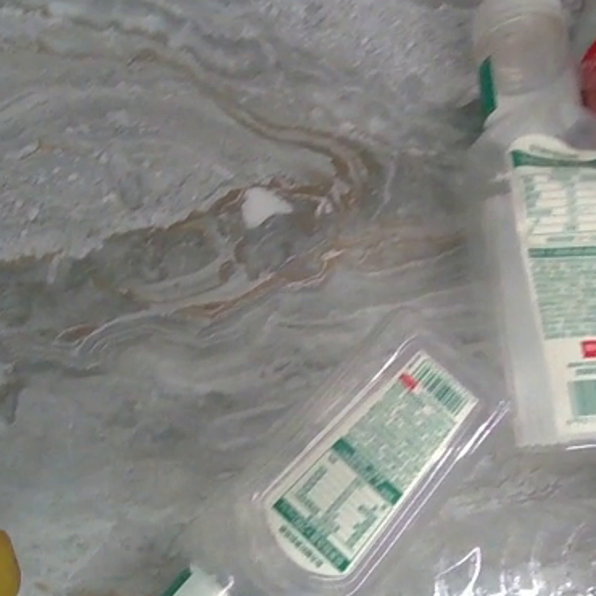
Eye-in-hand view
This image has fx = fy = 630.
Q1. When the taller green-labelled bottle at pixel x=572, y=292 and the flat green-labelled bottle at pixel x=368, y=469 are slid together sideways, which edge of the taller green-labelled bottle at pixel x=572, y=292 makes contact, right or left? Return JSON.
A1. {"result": "left"}

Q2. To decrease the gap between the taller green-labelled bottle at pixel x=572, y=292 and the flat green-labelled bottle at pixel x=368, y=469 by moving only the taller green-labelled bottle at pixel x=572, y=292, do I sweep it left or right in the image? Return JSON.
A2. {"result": "left"}

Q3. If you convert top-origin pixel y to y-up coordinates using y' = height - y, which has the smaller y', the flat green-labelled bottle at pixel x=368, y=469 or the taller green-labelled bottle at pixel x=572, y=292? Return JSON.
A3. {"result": "the flat green-labelled bottle"}

